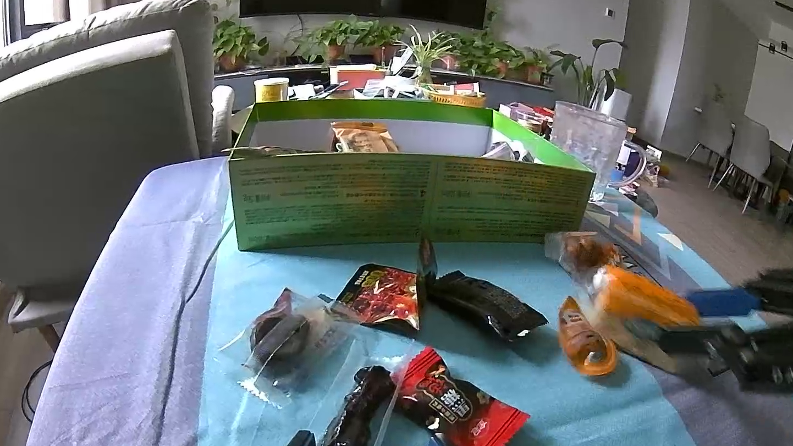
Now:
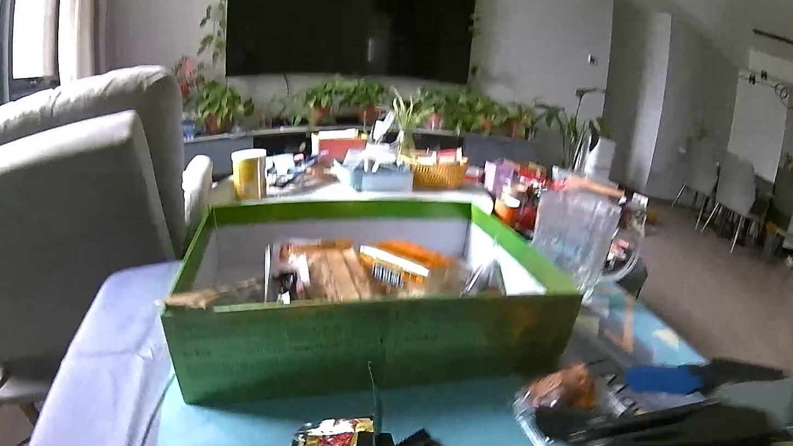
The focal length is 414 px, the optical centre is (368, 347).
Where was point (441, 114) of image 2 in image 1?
[457, 56]
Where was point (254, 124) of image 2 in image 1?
[268, 62]
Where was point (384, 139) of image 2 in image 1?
[402, 73]
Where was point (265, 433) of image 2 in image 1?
[317, 268]
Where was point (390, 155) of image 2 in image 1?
[409, 86]
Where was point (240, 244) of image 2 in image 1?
[280, 134]
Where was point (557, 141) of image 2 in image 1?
[573, 88]
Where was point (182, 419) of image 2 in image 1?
[237, 261]
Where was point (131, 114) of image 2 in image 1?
[169, 32]
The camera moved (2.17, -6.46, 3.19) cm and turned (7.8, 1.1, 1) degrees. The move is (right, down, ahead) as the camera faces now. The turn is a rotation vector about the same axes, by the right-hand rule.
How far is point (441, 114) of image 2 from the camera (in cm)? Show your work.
Same point in image 1: (457, 56)
Lens distortion: too large to triangulate
Depth ≈ 234.2 cm
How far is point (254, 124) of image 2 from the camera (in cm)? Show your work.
Same point in image 1: (268, 62)
Lens distortion: too large to triangulate
Depth ≈ 212.4 cm
